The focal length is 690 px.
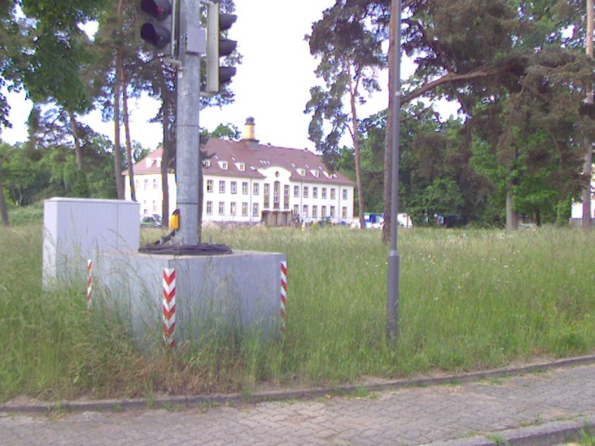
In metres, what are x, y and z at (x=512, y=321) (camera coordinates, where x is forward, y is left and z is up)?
(7.90, -2.33, -1.04)

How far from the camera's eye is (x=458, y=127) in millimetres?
22722

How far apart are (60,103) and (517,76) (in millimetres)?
13332

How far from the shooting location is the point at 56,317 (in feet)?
18.7

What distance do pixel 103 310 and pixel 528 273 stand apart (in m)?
6.26

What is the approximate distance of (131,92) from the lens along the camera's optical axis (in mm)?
57982

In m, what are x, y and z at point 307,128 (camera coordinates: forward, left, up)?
(72.10, -0.90, 9.33)

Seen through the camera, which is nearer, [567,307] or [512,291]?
[567,307]

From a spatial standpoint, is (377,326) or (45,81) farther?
(45,81)

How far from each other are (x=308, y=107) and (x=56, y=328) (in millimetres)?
65765

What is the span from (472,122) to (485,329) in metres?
15.5

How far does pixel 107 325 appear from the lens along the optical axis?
5.71 metres

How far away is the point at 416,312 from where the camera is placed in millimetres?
7473

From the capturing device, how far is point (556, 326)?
26.3ft

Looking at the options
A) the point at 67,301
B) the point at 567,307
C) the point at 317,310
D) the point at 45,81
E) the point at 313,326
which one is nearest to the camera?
the point at 67,301

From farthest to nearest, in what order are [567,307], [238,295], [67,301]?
[567,307]
[238,295]
[67,301]

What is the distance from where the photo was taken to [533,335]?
7.94m

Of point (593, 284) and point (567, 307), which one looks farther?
point (593, 284)

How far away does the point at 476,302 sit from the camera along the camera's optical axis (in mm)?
8599

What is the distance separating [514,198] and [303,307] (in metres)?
61.5

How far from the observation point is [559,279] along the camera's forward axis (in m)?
9.21

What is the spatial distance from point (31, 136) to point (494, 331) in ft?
177

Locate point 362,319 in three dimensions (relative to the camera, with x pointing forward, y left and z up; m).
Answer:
(7.08, -0.64, -0.93)
